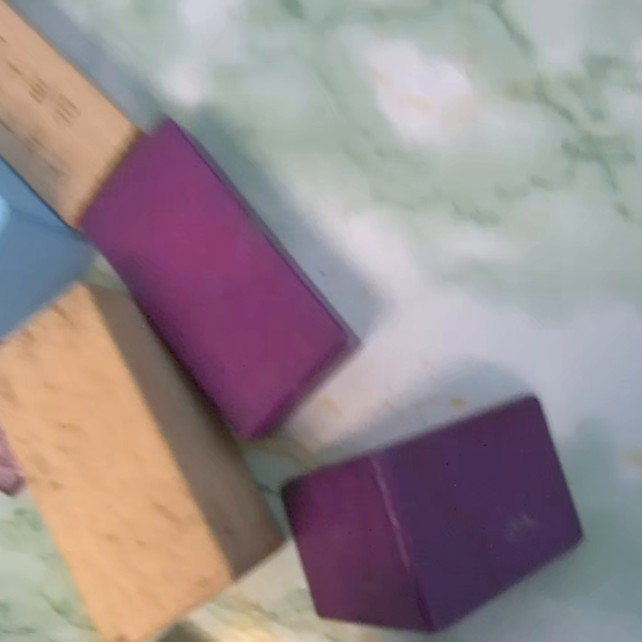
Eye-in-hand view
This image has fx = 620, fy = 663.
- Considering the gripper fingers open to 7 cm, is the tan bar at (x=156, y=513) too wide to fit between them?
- No
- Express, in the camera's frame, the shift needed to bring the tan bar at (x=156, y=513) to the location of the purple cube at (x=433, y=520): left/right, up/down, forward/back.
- Right by 4.9 cm, down by 0.0 cm and back by 0.6 cm
